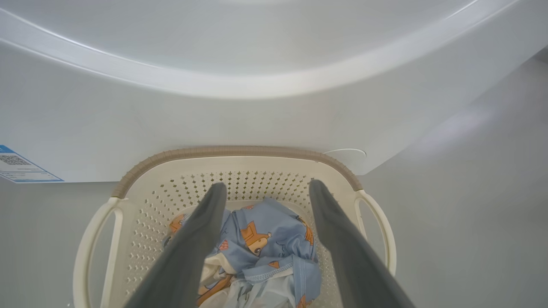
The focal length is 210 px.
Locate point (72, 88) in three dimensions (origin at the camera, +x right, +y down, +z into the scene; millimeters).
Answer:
(-163, -50, 161)

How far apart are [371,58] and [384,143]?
16.8 cm

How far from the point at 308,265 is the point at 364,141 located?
0.19m

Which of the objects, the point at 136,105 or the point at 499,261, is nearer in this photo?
the point at 136,105

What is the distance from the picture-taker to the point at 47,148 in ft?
0.72

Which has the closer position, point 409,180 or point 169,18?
point 169,18

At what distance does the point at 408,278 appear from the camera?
1.227 ft

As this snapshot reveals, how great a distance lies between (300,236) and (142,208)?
21.8cm

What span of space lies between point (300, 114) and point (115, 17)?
0.586 feet

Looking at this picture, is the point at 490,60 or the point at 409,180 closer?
the point at 490,60

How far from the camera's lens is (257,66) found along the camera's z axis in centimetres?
19.2

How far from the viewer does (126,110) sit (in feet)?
0.63

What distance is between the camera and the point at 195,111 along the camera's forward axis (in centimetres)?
21.4

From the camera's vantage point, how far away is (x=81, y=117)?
0.19 metres

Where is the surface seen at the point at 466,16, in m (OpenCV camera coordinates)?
(0.158, -0.111, 0.160)

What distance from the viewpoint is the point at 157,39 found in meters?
0.16

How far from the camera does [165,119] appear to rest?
8.35 inches

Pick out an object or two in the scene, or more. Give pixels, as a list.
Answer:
- blue-edged sticker (21,169)
